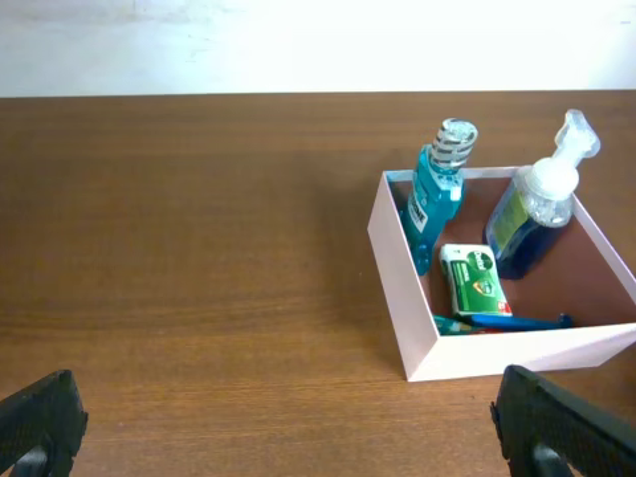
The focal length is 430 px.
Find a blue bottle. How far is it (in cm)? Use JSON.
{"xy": [433, 200], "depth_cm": 38.4}
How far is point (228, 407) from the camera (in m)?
0.379
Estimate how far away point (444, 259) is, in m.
0.462
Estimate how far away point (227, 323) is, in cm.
43.1
